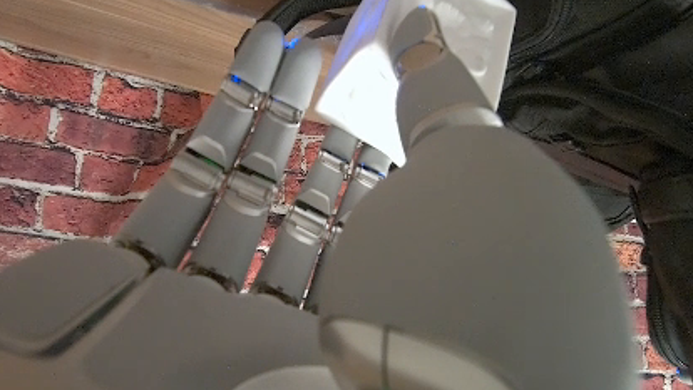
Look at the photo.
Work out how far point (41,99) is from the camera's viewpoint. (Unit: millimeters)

Estimated at 580 millimeters.

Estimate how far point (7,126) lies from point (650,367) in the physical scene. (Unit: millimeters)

Close to 1352 millimeters.

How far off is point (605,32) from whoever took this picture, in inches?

8.6 inches.

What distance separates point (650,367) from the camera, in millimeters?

About 888 millimeters from the camera.

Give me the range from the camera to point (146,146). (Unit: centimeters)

Depth: 64.8 centimeters.

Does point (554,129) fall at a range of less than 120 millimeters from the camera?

no

